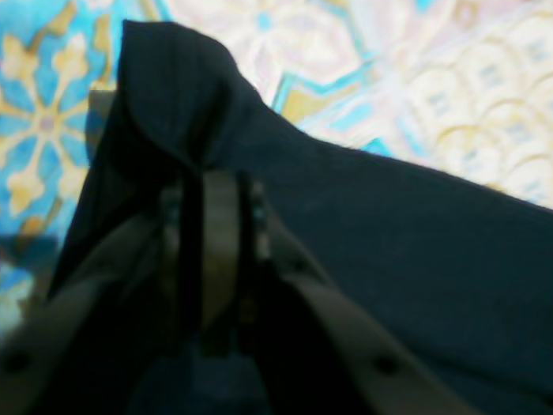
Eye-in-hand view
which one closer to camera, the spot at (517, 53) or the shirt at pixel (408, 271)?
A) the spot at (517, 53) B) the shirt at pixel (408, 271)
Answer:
B
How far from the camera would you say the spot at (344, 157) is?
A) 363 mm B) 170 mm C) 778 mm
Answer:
B
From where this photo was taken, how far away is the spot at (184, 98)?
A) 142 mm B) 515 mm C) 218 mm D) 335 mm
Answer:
A
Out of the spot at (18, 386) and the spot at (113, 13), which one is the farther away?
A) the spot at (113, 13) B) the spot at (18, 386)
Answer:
A
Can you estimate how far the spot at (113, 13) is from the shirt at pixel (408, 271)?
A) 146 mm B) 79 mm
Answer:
A
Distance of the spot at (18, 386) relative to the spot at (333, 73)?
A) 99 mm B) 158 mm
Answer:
B
